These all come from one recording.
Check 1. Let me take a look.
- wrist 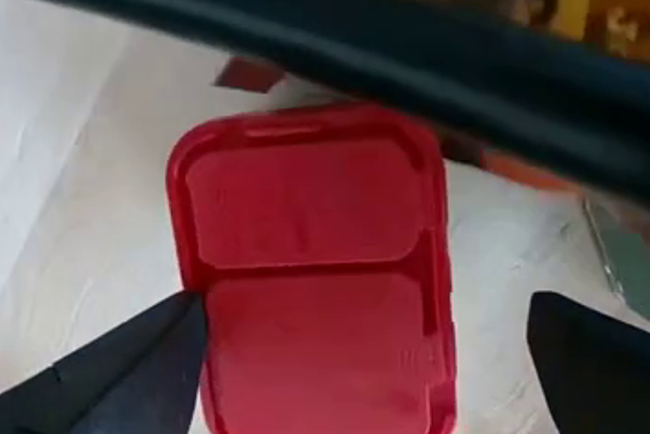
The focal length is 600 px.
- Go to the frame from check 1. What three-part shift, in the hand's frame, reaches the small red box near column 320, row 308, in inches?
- left by 0.4 in / up by 0.1 in / back by 0.0 in
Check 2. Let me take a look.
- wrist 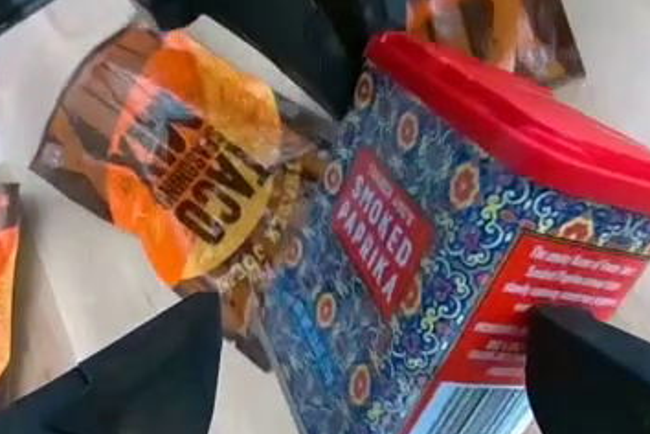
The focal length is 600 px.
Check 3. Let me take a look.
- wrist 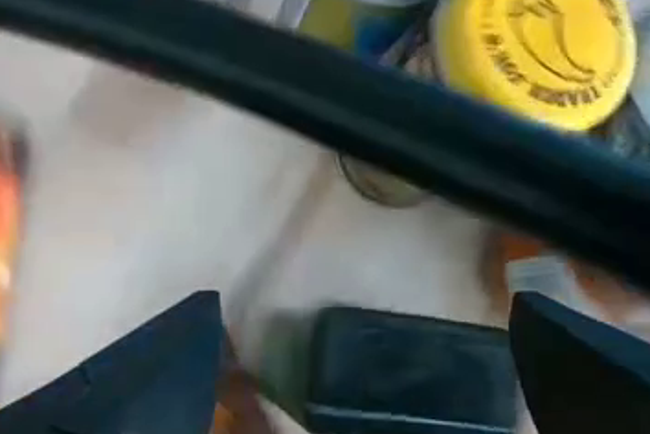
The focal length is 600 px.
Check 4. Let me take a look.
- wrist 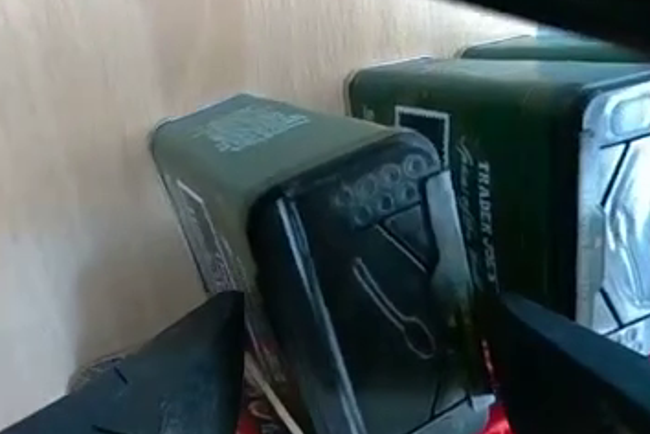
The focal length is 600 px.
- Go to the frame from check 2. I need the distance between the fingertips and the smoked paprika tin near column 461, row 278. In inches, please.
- 0.8 in
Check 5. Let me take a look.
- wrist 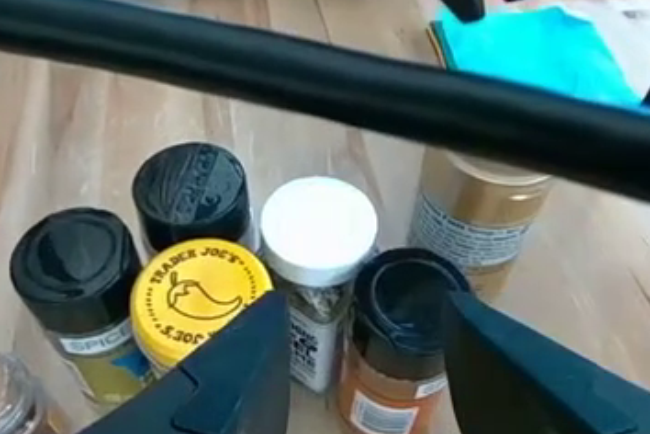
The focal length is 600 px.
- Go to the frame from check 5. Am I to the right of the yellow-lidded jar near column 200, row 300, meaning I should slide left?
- yes
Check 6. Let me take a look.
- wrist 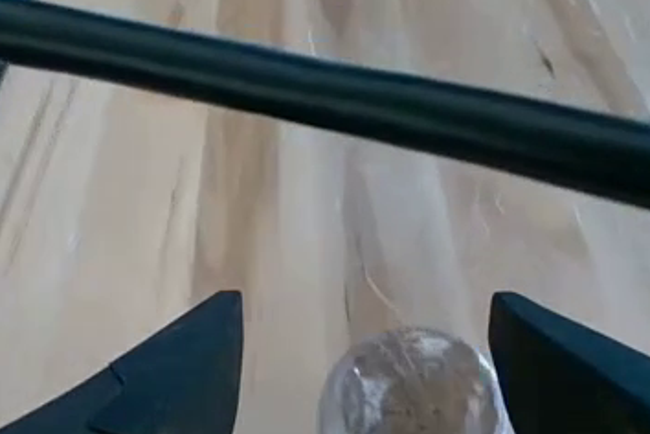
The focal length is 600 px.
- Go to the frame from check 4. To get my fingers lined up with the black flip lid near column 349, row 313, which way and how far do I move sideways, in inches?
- left by 0.2 in
